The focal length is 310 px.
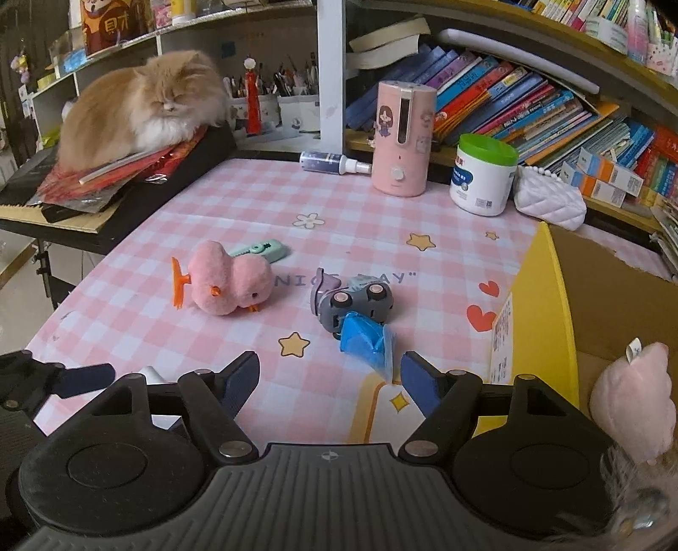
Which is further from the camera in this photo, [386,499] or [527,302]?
[527,302]

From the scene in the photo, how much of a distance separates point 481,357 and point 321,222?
245 mm

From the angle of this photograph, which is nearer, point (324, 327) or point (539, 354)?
point (539, 354)

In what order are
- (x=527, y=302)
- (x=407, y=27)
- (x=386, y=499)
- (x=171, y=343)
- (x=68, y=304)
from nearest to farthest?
(x=386, y=499)
(x=527, y=302)
(x=171, y=343)
(x=68, y=304)
(x=407, y=27)

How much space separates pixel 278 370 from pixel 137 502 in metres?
0.206

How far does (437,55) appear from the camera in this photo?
416 mm

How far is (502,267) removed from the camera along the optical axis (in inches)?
12.96

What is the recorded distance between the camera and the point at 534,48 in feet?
1.183

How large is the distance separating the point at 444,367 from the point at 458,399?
0.174 meters

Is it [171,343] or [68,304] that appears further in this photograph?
[68,304]

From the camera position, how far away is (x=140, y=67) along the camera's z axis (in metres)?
0.375

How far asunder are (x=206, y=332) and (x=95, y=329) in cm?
13.2

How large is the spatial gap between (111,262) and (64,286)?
0.835 metres

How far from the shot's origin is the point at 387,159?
41.3 centimetres

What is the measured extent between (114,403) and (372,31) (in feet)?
1.988

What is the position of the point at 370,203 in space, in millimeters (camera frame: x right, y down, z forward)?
(60, -108, 425)

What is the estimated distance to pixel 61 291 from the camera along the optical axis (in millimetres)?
868

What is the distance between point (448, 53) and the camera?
0.408 meters

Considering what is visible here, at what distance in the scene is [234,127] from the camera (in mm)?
609

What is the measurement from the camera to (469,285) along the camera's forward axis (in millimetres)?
306

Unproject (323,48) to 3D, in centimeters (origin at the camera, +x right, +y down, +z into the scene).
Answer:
(-0.6, -35.6, 38.9)

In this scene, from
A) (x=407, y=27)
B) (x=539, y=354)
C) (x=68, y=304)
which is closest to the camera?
(x=539, y=354)

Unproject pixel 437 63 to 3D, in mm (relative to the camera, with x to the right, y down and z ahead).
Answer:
(189, -373, 425)
